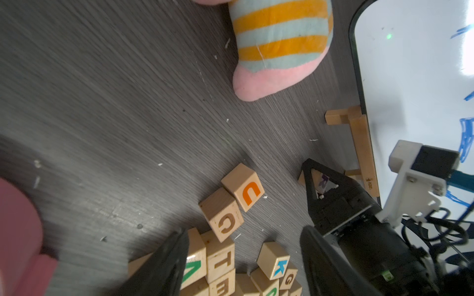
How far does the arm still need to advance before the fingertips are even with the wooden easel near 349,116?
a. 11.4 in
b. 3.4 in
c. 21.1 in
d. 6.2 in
d
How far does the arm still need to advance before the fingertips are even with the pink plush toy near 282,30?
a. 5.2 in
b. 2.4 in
b
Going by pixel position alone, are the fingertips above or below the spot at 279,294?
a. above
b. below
a
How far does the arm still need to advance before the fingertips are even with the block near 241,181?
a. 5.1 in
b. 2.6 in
b
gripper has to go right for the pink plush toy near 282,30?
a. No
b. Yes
b
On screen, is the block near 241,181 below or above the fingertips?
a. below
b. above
b
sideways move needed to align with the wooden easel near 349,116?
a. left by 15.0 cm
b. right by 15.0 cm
b
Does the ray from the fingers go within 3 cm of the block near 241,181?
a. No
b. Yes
b
